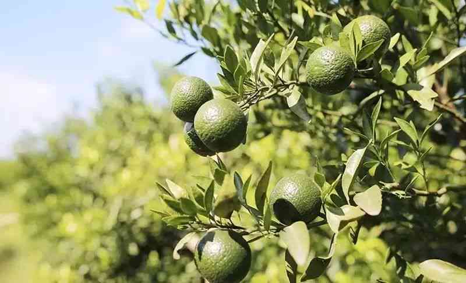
distance from camera to the green leaf at pixel <352, 170>? Answer in a sentence. -> The camera depth at the green leaf at pixel <352, 170> is 86.9 centimetres.
Say whether the green fruit on branch at pixel <221, 124> is located less than 40 centimetres from the camera that shot this. Write 1 for yes and 0 for no. -> 0
Estimate, in the real 3D scene, the distance from the green leaf at pixel <352, 170> to the green fruit on branch at pixel <221, 124>. Answer in a sentence. -> Between the green leaf at pixel <352, 170> and the green fruit on branch at pixel <221, 124>, the distance is 16.1 centimetres.
Depth reading at the surface at <350, 172>? Answer in a sentence. -> Relative to the camera, the surface at <350, 172> sits at a depth of 87.0 centimetres.
